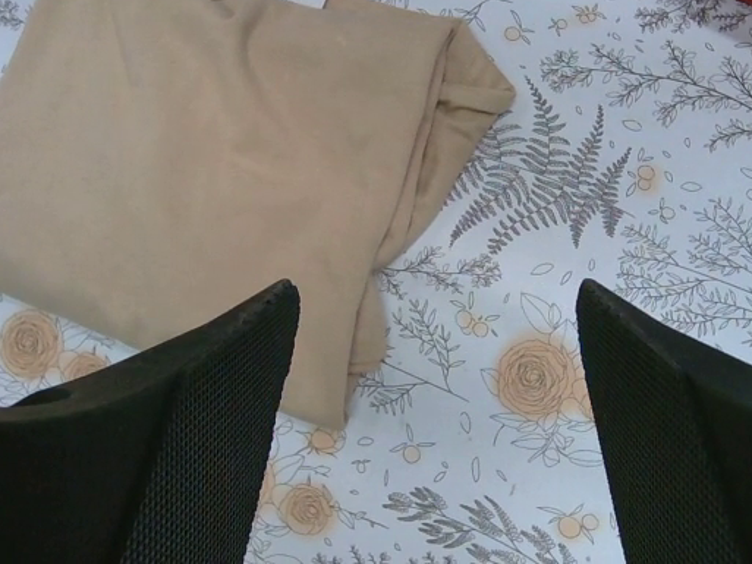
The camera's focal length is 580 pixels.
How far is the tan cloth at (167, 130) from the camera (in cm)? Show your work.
Physical size: about 23.9 cm
Endpoints: (10, 64), (417, 235)
Apparent size = sqrt((417 - 10)^2 + (235 - 64)^2) = 441 px
Distance from the camera = focal length * physical size / apparent size = 580 * 23.9 / 441 = 31.4 cm
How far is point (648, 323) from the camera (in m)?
0.111
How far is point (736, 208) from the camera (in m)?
0.302
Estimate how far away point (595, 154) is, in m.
0.311
